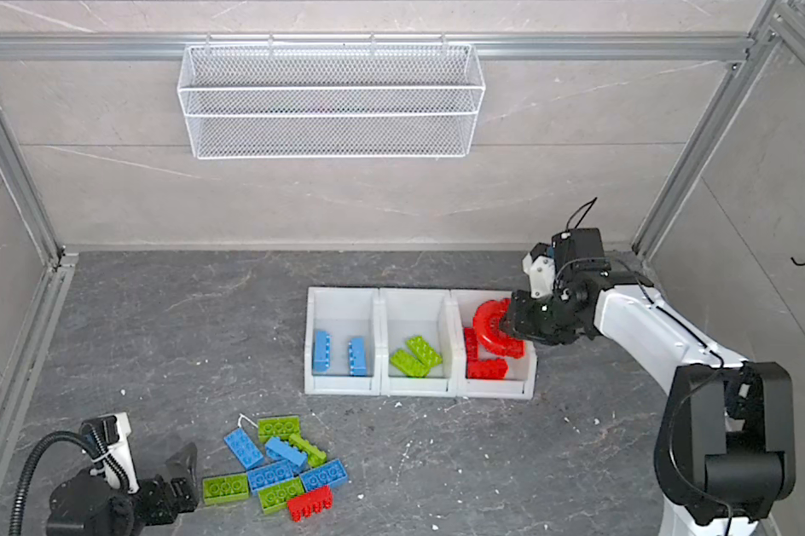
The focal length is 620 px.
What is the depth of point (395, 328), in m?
1.11
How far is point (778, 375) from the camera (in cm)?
53.7
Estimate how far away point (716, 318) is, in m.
1.10
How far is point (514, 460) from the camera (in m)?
0.95
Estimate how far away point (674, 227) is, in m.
1.20
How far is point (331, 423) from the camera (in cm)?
98.9
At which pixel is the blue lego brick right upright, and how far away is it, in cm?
(322, 340), 105.1 cm
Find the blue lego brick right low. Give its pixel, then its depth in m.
(358, 357), 1.031 m
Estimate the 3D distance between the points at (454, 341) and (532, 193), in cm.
38.3
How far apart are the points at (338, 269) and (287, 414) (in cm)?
32.6
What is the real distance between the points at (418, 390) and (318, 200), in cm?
42.1
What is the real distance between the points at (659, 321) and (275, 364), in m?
0.61
